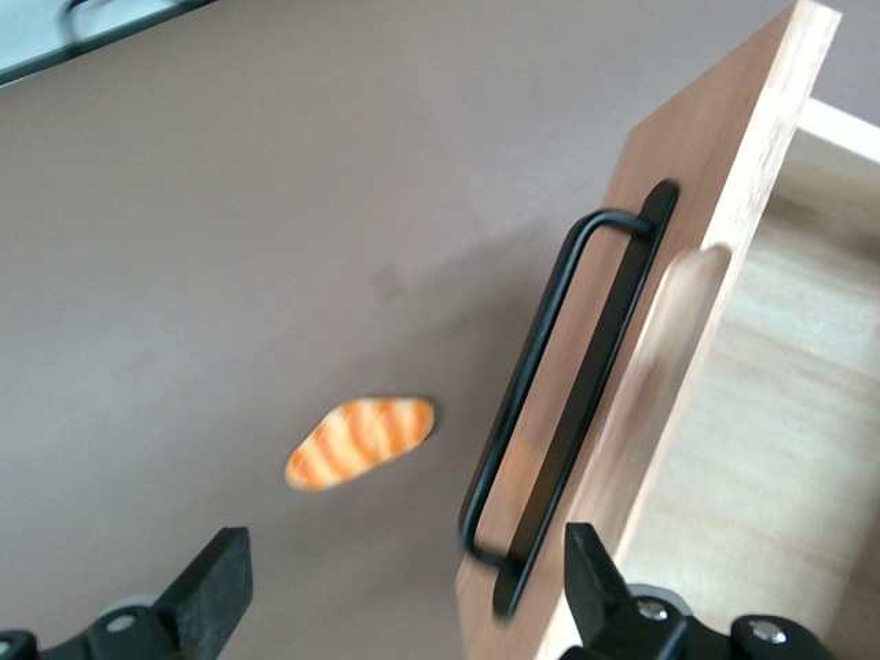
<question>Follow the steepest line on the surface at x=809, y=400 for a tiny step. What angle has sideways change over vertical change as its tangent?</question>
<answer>approximately 85°</answer>
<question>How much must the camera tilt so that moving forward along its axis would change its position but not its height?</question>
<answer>approximately 84°</answer>
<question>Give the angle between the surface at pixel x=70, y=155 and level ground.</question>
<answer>approximately 0°</answer>
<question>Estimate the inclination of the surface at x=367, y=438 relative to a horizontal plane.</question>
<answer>approximately 10°</answer>
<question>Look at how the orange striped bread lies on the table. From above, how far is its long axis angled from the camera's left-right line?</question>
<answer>approximately 25°</answer>
